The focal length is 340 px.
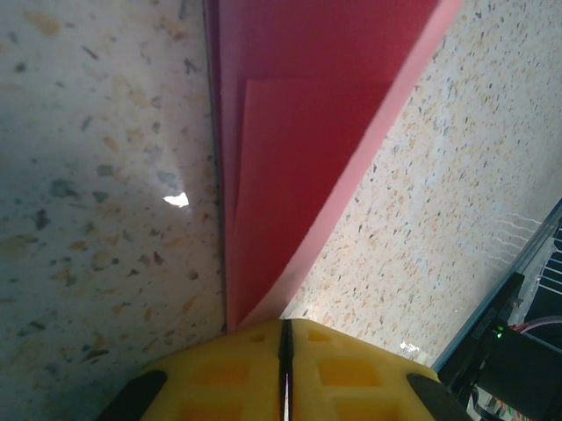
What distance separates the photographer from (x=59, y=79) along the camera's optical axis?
0.042 metres

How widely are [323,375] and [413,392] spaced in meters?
0.017

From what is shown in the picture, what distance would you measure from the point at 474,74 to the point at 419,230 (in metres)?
0.062

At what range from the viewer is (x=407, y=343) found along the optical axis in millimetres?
184

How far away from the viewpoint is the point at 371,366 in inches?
2.60

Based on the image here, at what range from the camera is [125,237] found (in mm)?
55

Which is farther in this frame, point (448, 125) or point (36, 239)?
point (448, 125)

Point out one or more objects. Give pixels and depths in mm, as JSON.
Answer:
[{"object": "paper", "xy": [299, 175], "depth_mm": 64}]

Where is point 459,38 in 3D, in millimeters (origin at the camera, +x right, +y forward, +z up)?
(58, 109, 56)

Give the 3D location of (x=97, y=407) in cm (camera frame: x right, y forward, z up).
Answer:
(-3.4, 6.3, -3.7)

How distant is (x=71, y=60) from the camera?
43mm

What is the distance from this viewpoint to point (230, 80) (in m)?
0.056

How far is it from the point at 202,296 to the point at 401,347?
14.4 cm

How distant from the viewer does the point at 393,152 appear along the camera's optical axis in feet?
0.343

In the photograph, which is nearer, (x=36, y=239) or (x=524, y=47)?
(x=36, y=239)

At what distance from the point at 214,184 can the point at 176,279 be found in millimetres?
20

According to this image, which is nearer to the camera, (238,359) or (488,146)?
(238,359)

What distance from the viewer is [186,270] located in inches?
2.60
